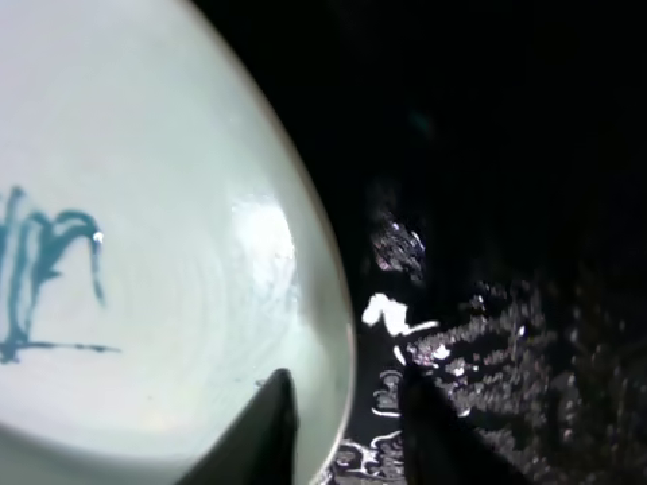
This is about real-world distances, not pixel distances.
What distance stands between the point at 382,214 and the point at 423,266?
15 millimetres

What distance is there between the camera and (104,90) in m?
0.085

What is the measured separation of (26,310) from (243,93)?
0.087 m

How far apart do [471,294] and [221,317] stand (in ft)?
0.181

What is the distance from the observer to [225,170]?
86mm

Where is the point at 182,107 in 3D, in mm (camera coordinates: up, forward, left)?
(26, 83, 27)

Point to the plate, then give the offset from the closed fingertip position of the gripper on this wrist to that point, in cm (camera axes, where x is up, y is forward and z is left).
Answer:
[111, 270], offset (2.8, 0.8, 5.2)

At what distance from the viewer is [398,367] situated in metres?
0.097

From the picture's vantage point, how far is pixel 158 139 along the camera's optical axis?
0.087 metres

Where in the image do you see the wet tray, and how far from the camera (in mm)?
(584,202), 78 mm

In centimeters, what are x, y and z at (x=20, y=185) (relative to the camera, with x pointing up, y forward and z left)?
(1.3, 10.2, 7.0)

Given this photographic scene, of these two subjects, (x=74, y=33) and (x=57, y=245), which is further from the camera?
(x=57, y=245)

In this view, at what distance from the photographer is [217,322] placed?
10.1 cm

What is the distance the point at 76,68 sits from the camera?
0.084 meters

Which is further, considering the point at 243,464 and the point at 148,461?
the point at 148,461

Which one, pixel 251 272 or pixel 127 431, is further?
pixel 127 431

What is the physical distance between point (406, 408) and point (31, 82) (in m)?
0.098

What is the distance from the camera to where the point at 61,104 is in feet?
0.295

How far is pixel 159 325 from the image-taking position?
0.106m
